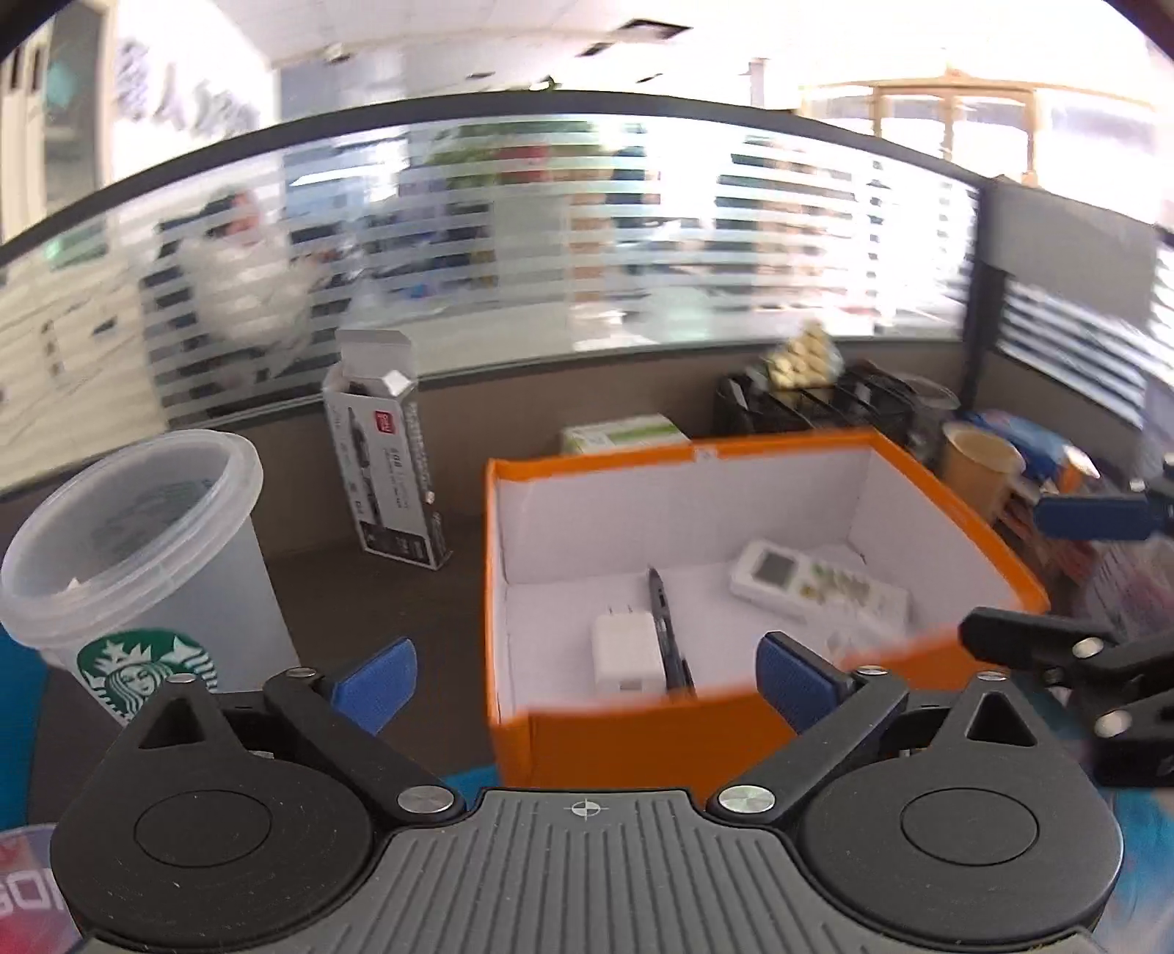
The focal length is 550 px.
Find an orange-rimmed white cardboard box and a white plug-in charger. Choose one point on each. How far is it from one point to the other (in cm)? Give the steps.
Orange-rimmed white cardboard box: pixel (577, 534), depth ~ 37.8 cm
White plug-in charger: pixel (625, 647), depth ~ 31.5 cm
Offset in the image plane ~ 7.0 cm
Depth offset = 37.8 - 31.5 = 6.3 cm
Total distance = sqrt(offset in the image plane**2 + depth offset**2) = sqrt(7.0**2 + 6.3**2) = 9.4 cm
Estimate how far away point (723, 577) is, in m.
0.393
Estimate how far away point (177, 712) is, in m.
0.068
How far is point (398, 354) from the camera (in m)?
0.342
